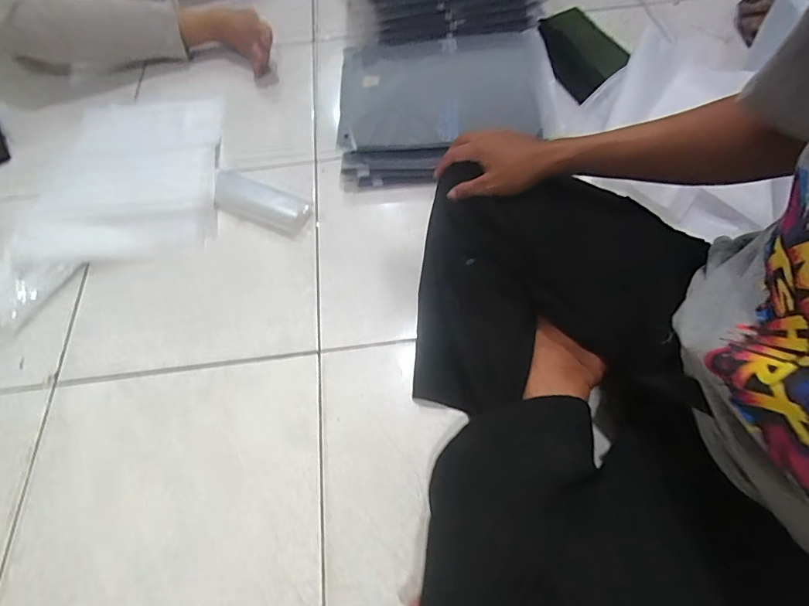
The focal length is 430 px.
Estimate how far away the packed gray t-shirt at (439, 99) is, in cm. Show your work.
Edge pixels: (339, 107), (541, 86)
True span ≈ 38.6 cm
Span in pixels = √((541 - 339)² + (107 - 86)²) = 203 px
Depth = focal length · true span / span in pixels = 430 · 38.6 / 203 = 81.8 cm
